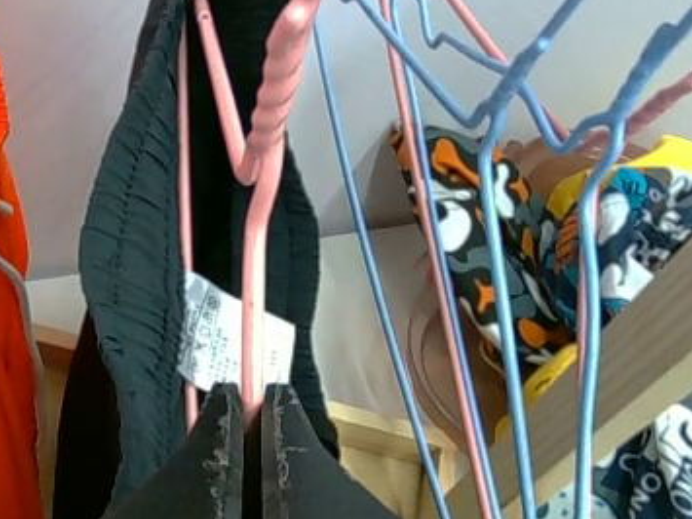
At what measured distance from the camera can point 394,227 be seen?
850 millimetres

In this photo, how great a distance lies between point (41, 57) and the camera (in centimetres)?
52.6

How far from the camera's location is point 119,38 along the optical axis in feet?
1.767

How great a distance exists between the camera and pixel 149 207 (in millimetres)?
175

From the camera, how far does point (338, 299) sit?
775mm

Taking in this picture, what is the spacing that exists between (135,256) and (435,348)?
52.9 cm

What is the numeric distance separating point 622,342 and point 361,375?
418mm

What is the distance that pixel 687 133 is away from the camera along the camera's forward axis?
0.913 metres

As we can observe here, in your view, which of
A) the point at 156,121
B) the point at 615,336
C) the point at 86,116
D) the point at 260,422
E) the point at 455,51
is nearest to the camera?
the point at 260,422

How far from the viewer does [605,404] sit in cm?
33.1

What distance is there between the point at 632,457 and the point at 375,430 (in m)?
0.203

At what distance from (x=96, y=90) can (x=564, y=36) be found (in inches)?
16.10

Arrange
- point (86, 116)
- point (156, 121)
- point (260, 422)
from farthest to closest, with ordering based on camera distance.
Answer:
point (86, 116)
point (156, 121)
point (260, 422)

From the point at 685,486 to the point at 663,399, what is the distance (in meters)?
0.251

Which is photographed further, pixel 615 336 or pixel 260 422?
pixel 615 336

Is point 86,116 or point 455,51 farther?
point 455,51

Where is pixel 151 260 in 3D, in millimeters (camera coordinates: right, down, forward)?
(-45, 0, 170)

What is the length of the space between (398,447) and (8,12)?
460mm

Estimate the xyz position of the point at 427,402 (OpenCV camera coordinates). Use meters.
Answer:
(0.068, 0.125, 0.668)

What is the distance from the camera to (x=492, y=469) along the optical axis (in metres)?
0.437

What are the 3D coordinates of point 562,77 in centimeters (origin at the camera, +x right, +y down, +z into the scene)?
(19.9, -17.0, 74.9)

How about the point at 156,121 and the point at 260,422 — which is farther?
the point at 156,121

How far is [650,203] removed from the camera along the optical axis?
64.4 cm
